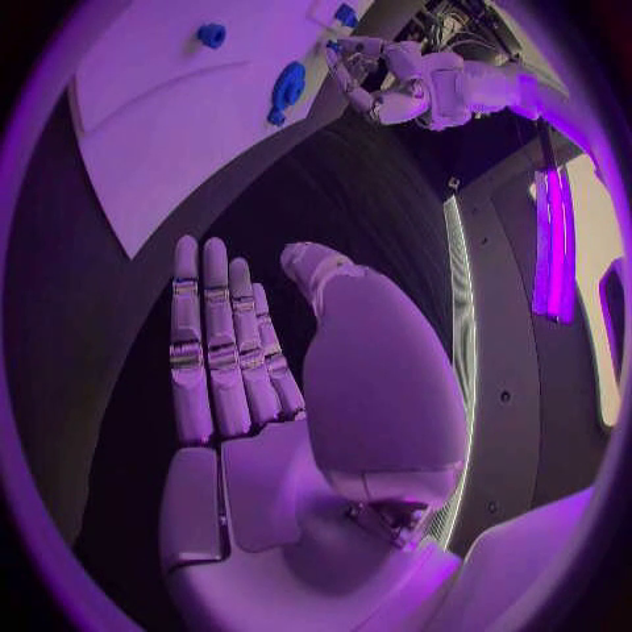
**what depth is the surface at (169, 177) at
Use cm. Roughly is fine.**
12 cm

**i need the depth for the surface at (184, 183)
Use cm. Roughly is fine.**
14 cm

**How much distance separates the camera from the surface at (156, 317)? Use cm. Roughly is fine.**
20 cm

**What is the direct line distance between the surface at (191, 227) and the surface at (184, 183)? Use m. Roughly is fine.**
0.10 m

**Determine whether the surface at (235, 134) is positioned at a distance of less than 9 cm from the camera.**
no

